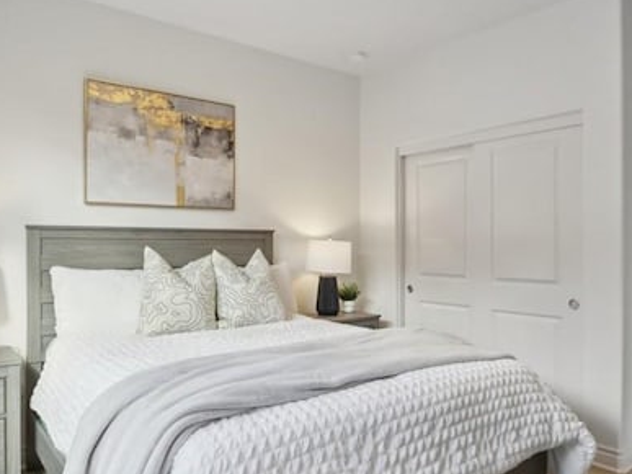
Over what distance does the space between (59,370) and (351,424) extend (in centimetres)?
148

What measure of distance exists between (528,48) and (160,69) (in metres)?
2.37

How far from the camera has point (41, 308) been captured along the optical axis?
2.87 m

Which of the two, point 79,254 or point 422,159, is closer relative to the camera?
point 79,254

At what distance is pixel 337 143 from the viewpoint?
4300 millimetres

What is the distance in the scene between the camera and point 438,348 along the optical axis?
209 centimetres

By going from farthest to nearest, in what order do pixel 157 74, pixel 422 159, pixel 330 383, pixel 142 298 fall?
pixel 422 159 → pixel 157 74 → pixel 142 298 → pixel 330 383

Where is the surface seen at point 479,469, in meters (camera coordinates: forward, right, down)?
(1.75, 0.56, 0.80)

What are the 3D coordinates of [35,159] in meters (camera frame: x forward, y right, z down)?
(2.94, -1.59, -0.44)

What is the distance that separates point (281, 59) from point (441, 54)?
1.21m

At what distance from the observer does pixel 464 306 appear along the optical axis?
3712 mm

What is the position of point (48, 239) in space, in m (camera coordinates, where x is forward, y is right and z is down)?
(2.92, -1.50, 0.01)

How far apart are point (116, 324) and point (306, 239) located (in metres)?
1.71

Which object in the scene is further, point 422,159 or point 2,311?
point 422,159

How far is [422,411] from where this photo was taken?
5.44 feet

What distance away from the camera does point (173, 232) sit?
11.0 ft

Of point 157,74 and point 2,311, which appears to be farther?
point 157,74

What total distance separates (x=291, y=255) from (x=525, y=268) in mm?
1713

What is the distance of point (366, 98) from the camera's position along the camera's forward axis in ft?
14.5

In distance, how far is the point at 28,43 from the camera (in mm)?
2921

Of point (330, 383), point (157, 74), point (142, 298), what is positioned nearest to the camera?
point (330, 383)

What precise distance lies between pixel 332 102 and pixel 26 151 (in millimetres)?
2313

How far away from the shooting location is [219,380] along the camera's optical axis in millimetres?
1605
